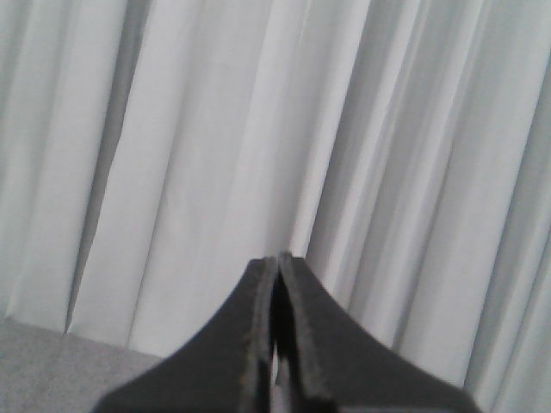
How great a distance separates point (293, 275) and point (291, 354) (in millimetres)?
26

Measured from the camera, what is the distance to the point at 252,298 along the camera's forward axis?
0.094 m

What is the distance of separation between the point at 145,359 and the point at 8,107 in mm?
421

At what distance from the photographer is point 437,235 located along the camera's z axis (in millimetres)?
741

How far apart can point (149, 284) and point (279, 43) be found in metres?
0.422

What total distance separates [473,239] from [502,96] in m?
0.248

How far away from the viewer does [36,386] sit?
466 millimetres

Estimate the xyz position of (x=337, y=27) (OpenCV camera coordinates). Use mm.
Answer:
(100, -260, 691)

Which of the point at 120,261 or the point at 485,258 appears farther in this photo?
the point at 485,258

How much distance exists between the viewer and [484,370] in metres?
0.717

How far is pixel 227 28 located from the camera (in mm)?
675

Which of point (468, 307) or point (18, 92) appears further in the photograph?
point (468, 307)

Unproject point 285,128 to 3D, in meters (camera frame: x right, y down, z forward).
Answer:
(0.015, -0.094, 0.674)

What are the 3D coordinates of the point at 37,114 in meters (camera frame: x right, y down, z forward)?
(-0.356, -0.110, 0.636)

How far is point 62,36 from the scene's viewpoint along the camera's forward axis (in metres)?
0.635

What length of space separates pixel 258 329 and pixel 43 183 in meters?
0.634

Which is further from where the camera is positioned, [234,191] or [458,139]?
[458,139]

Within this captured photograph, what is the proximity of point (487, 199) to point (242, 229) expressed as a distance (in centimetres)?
41.4

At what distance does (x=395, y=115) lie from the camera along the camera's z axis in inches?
27.78

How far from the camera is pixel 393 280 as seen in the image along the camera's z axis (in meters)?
0.689

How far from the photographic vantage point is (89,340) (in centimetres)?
62.6
